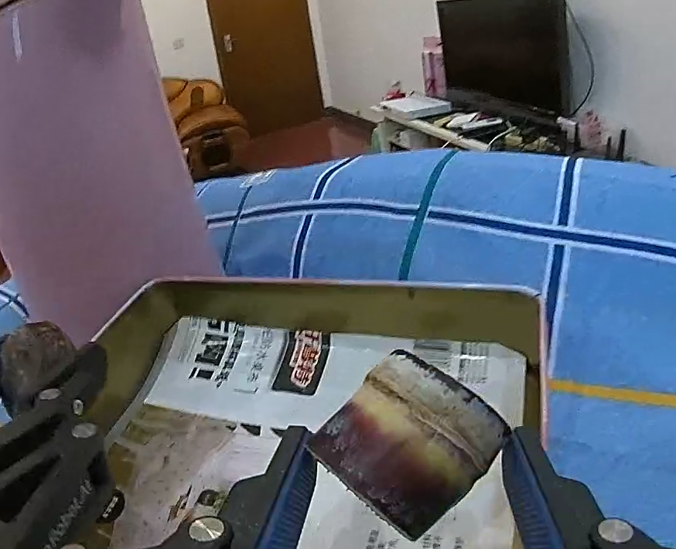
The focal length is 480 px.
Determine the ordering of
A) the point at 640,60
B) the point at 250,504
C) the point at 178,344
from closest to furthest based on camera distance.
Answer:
1. the point at 250,504
2. the point at 178,344
3. the point at 640,60

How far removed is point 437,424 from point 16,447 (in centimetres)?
10.8

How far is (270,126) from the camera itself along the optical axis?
4.205 meters

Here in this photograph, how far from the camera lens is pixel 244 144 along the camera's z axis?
123.04 inches

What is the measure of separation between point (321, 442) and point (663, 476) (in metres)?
0.136

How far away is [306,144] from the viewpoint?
12.094 ft

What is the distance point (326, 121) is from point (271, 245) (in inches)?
163.74

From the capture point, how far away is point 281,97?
4122 millimetres

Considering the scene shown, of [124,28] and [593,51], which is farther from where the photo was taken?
[593,51]

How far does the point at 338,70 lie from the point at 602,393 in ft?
13.151

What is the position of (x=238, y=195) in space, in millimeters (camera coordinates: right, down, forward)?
(-80, -64, 373)

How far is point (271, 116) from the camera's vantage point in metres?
4.167

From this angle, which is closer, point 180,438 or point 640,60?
point 180,438

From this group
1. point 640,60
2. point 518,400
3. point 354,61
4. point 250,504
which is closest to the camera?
point 250,504

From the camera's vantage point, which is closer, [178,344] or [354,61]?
[178,344]

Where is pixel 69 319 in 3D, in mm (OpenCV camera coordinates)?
(-154, 22, 240)

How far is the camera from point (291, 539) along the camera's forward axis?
8.8 cm

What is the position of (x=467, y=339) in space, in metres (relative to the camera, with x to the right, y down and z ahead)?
(0.058, 0.029, 0.208)

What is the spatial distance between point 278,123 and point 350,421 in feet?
14.387

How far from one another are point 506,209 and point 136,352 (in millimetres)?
213

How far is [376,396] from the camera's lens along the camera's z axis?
0.327ft

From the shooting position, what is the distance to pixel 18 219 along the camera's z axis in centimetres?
21.2

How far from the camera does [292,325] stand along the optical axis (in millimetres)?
240
